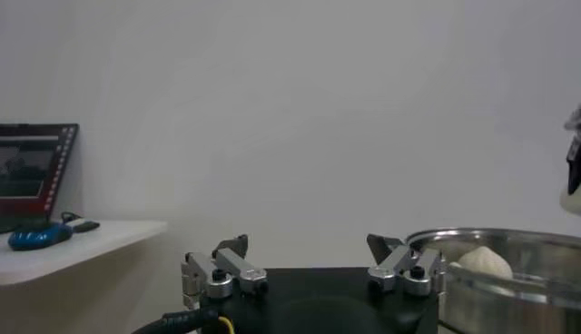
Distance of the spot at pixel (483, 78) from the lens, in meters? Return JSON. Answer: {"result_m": 0.670}
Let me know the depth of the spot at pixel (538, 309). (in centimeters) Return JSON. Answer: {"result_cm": 26.9}
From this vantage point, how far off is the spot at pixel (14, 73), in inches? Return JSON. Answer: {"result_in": 28.7}
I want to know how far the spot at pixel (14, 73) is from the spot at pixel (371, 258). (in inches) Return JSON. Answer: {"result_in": 38.4}
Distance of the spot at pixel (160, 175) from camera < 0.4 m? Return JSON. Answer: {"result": false}
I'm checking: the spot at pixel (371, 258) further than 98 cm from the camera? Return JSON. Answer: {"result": false}
